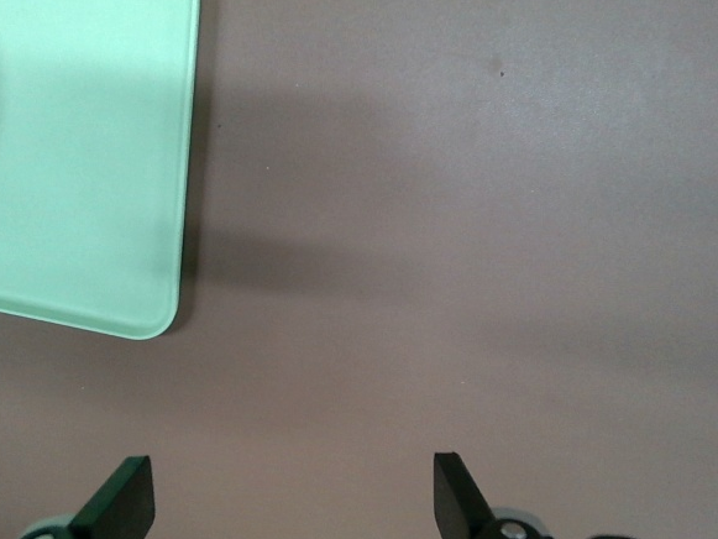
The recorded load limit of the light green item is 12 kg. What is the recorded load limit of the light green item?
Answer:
12 kg
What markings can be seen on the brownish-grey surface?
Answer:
The surface is mostly plain, with a few tiny dark and pale specks scattered across it.
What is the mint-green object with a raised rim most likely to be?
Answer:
A tray
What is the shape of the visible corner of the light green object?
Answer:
Rounded
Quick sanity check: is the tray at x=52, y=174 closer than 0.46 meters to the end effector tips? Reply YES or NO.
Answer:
YES.
